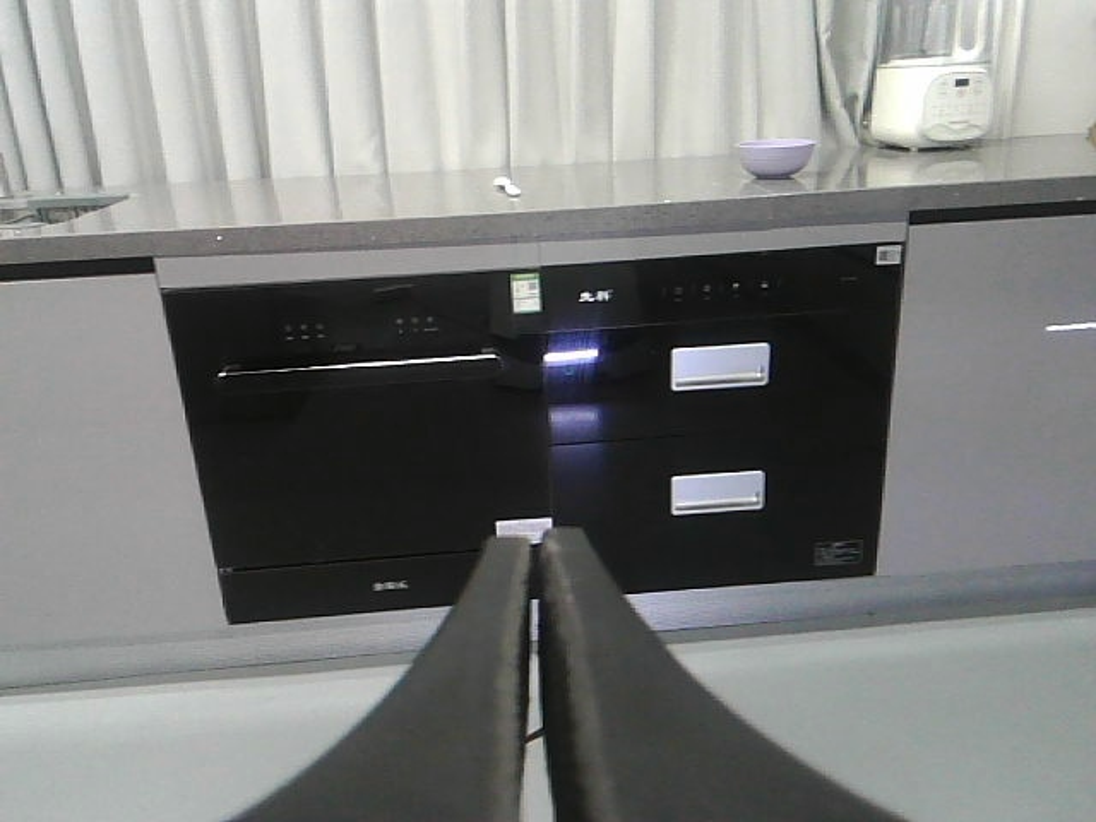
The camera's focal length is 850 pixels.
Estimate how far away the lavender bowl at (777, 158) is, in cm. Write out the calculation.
True size ~ 11.1 cm
Endpoints: (740, 158), (809, 158)
Size in pixels = 809 - 740 = 69 px
Depth = focal length * true size / size in pixels = 850 * 11.1 / 69 = 136.7 cm
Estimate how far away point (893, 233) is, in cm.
135.7
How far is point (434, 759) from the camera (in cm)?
6.7
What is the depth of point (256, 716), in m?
1.473
